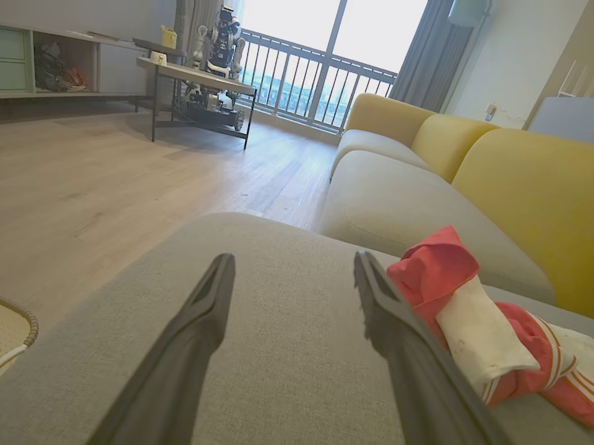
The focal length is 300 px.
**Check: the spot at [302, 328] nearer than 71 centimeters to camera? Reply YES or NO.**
YES.

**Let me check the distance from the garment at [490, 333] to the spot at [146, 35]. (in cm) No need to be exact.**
Approximately 289 centimeters.

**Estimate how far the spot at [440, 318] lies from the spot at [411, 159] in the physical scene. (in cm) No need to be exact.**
Approximately 153 centimeters.

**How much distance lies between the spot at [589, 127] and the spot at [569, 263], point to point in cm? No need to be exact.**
Approximately 79 centimeters.

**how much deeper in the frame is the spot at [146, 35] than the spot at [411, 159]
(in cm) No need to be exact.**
Approximately 61 centimeters.

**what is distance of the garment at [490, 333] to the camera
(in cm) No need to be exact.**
Approximately 27 centimeters.

